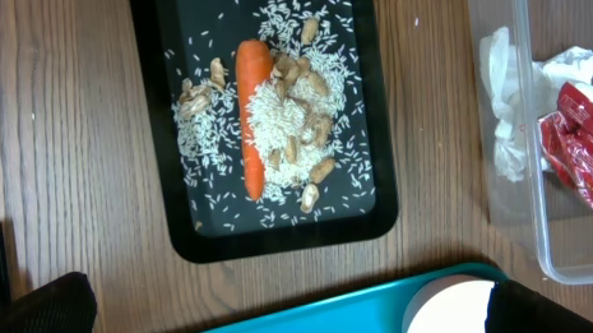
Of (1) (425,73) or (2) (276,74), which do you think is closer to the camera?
(2) (276,74)

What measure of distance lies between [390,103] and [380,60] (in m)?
0.04

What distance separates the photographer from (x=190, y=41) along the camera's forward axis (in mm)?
350

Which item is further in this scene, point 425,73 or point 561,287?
point 561,287

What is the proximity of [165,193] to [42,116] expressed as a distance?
12.7cm

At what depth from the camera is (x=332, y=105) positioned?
1.171ft

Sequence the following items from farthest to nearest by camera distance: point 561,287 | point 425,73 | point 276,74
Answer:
point 561,287 > point 425,73 > point 276,74

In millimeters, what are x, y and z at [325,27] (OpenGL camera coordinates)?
(25, 119, -350)

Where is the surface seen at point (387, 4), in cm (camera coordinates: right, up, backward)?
(7.8, 14.0, -35.3)

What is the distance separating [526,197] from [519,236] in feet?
0.26

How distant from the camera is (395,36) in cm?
35.7

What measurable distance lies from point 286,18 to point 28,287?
33.4cm

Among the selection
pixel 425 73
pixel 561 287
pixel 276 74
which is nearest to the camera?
pixel 276 74

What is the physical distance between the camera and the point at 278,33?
13.69 inches

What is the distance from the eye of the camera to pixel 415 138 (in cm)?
36.9

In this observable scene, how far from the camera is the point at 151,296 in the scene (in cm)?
38.0

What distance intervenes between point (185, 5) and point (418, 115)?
224 millimetres

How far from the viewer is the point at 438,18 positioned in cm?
35.7

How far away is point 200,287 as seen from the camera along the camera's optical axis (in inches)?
14.99

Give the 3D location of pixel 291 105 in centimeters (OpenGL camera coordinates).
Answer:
(-0.4, 5.0, -33.9)

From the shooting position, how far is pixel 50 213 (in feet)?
1.21

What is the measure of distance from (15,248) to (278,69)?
285mm
